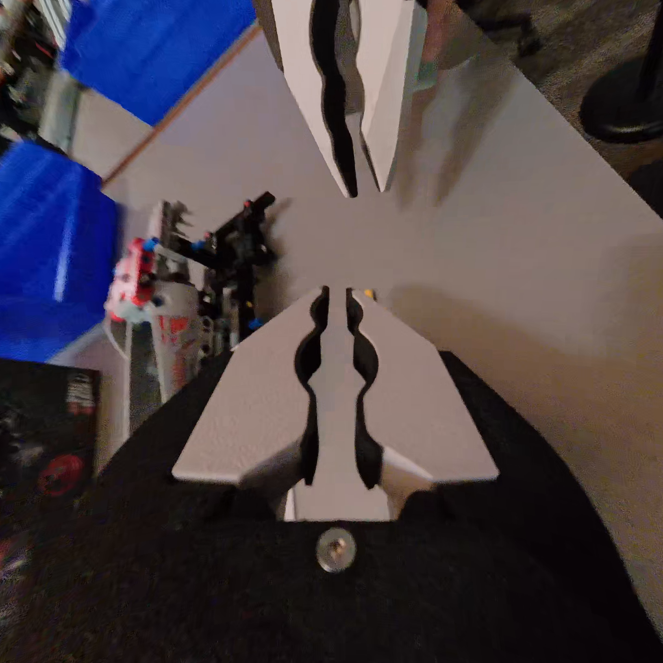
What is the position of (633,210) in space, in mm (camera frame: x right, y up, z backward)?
(136, 55, -143)

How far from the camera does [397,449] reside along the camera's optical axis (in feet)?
0.229

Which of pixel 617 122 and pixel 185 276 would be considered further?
pixel 617 122

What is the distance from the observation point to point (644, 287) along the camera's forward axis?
13.5 cm

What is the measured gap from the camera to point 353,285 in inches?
8.35

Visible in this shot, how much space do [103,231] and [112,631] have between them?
1.528 feet

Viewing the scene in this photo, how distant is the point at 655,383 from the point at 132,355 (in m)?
0.240

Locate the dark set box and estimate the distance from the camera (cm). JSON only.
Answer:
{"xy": [20, 420], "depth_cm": 27.5}

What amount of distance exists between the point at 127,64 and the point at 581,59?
1190 millimetres

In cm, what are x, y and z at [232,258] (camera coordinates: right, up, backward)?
(-8.1, 6.0, -27.0)

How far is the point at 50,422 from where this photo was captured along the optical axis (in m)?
0.292

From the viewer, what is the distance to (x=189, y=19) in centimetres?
35.9

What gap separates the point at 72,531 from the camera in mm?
57

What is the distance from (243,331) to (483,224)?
15.6 cm

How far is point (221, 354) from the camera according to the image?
97 millimetres

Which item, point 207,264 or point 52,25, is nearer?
point 207,264

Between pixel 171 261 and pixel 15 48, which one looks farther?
pixel 15 48

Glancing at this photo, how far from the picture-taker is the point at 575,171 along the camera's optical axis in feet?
0.522
